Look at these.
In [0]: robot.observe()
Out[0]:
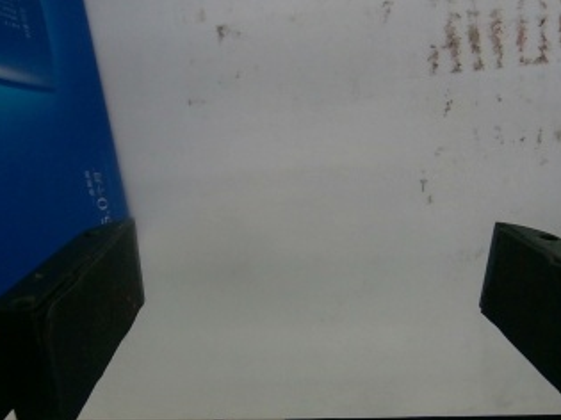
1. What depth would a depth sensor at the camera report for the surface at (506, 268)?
I'd estimate 9.0 cm.
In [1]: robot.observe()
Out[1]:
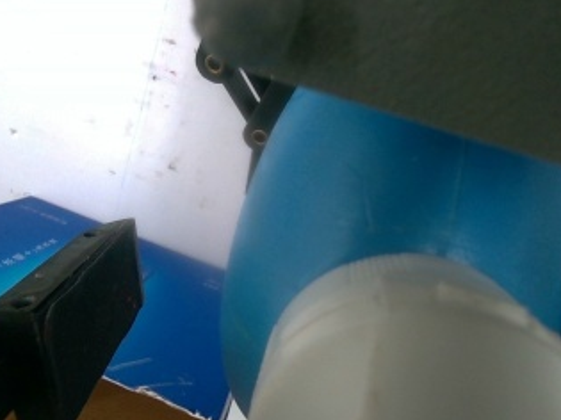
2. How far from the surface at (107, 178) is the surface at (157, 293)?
Close to 12.8 cm.
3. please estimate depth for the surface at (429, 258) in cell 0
That's 24.0 cm.
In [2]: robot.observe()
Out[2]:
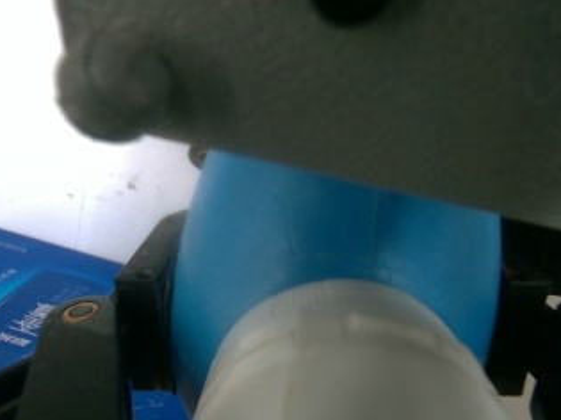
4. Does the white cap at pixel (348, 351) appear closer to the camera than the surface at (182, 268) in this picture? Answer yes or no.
Yes.
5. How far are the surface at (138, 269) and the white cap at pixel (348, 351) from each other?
Just about 4.8 cm.
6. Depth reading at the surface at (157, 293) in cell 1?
It's 29.4 cm away.
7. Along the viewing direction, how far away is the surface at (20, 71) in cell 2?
About 31.5 cm from the camera.
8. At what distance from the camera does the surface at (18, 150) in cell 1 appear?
That's 35.6 cm.
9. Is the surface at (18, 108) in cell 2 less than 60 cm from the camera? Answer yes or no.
Yes.
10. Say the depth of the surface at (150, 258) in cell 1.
Maybe 33.6 cm.
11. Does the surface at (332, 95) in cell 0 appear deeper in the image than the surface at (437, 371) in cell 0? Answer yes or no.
No.
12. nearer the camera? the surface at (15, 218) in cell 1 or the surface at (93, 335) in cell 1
Closer: the surface at (93, 335) in cell 1
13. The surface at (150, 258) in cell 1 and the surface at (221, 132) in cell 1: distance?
The distance is about 12.6 cm.
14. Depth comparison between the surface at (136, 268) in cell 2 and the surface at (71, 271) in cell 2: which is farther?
It's the surface at (71, 271) in cell 2.
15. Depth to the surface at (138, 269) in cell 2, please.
7.9 cm or so.
